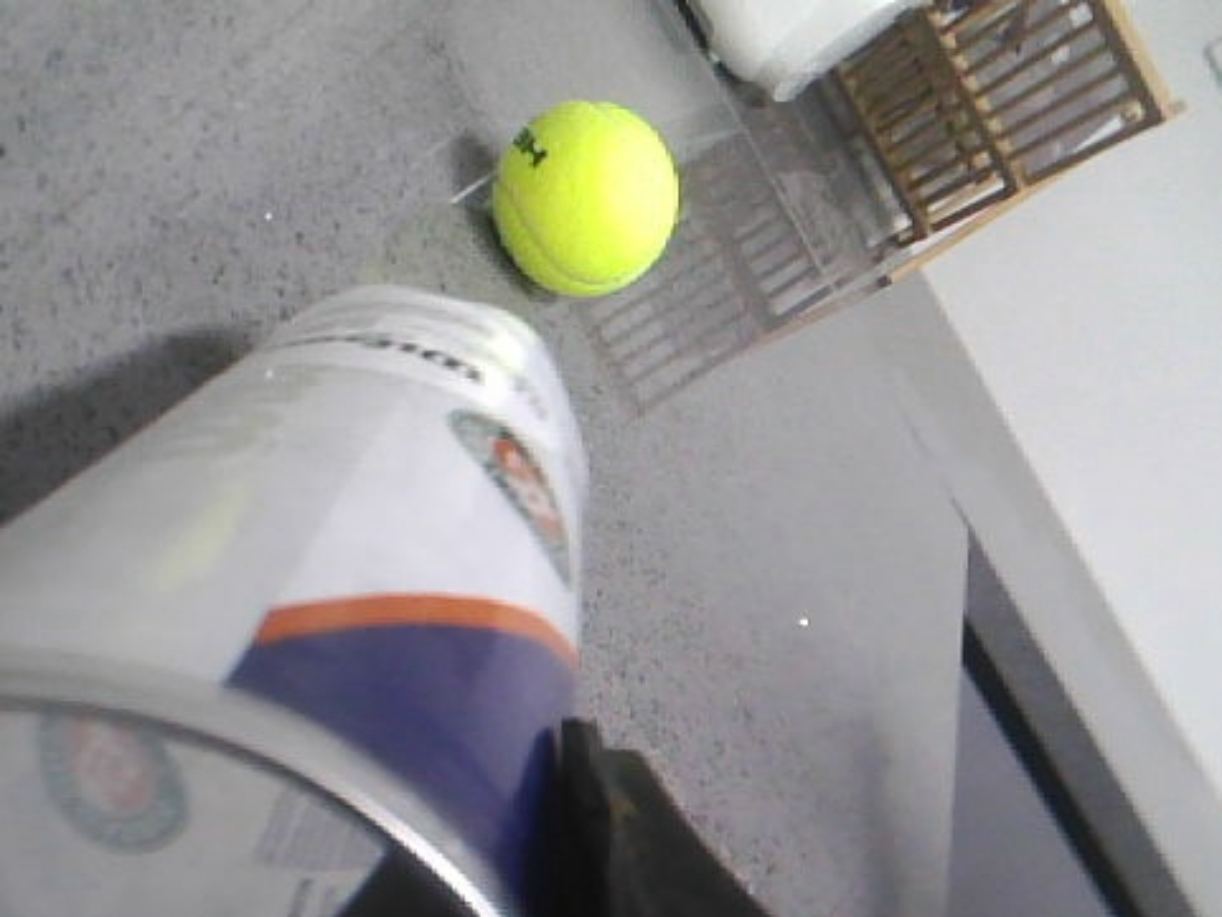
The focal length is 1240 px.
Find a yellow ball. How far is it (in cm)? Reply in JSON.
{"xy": [588, 196], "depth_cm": 42.1}
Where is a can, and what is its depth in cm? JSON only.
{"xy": [74, 793], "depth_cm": 14.2}
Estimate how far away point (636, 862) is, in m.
0.095
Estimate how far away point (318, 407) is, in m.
0.154
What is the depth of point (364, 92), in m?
0.411
